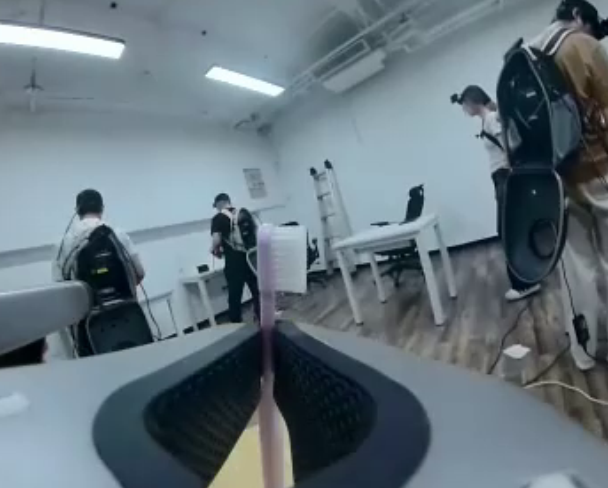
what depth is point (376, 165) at That's 3.77 m.
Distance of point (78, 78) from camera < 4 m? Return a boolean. True
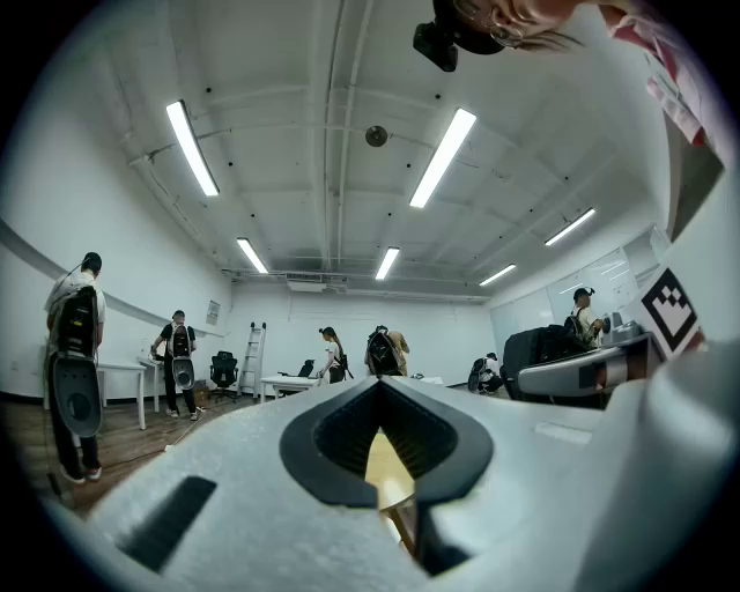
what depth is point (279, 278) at That's 4.37 m.
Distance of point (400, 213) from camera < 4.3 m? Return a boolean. True
